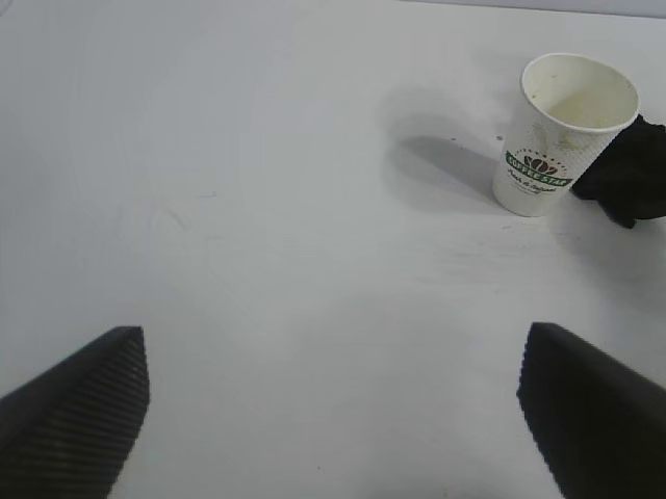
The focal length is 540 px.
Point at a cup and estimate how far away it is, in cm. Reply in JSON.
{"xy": [579, 103], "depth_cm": 44.8}
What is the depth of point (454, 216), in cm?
46.6
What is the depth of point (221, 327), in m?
0.39
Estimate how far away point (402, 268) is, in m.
0.43
